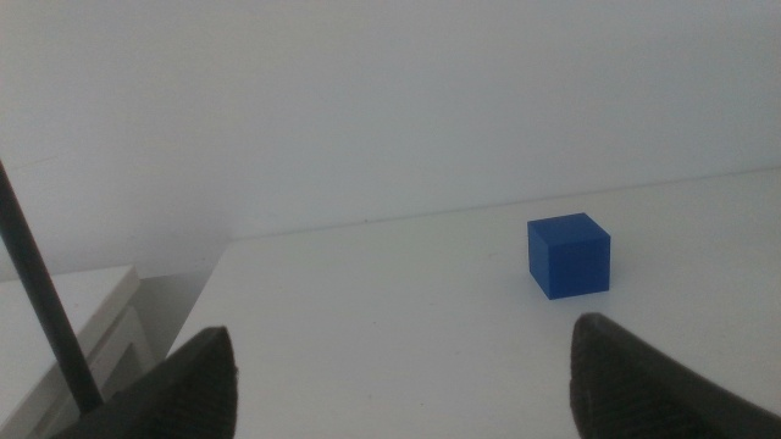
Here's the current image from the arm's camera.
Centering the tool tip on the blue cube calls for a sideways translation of 13.4 cm to the right.
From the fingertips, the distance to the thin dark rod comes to 34.9 cm.
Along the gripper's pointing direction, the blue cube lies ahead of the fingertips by 29.4 cm.
